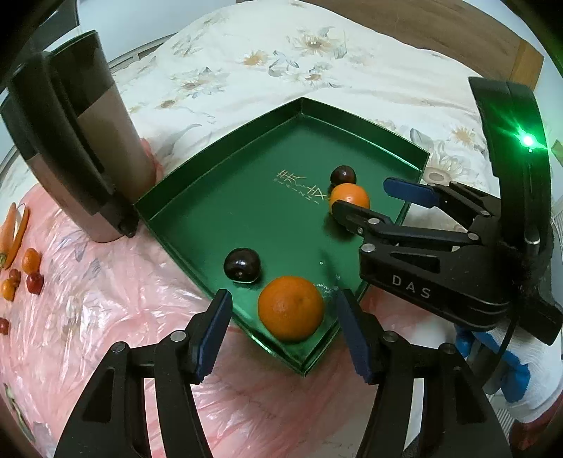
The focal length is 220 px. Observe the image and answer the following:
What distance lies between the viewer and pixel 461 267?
0.071 metres

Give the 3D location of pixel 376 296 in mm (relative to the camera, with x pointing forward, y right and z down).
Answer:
(162, 77, 49)

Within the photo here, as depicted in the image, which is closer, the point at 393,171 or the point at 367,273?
the point at 367,273

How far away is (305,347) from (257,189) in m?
0.163

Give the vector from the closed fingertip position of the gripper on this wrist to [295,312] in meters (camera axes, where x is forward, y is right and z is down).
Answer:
(-0.004, 0.008, 0.011)

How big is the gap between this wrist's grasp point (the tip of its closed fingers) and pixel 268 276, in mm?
47

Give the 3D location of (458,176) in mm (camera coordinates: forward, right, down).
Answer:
(234, 264, -92)

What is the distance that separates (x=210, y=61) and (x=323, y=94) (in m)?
0.411

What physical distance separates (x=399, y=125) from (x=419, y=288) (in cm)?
33.5

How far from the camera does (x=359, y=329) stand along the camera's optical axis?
0.077 metres

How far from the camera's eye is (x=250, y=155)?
0.258 metres

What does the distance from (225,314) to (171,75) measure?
70.3 centimetres

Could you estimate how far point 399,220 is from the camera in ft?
0.642

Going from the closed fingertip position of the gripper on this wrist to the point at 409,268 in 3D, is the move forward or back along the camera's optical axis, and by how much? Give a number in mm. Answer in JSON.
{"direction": "back", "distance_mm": 48}

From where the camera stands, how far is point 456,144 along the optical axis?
27.2 centimetres

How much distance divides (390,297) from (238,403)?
14.5 cm

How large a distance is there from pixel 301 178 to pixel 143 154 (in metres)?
0.203

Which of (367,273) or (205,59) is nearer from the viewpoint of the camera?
(367,273)

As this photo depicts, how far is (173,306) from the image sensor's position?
0.503 feet

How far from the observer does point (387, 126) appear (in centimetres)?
29.1

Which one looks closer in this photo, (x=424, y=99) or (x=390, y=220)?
(x=390, y=220)

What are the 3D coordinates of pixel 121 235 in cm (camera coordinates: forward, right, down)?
(20.7, -19.3, -0.3)

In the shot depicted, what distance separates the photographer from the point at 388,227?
0.113m

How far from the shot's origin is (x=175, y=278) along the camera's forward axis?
0.169 m

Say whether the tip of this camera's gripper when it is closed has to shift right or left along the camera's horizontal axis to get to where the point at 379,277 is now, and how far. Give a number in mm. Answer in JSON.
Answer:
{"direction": "right", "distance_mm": 47}

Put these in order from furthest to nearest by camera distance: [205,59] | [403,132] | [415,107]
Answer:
[205,59], [415,107], [403,132]

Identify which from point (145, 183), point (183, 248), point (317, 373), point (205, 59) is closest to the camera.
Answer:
point (317, 373)
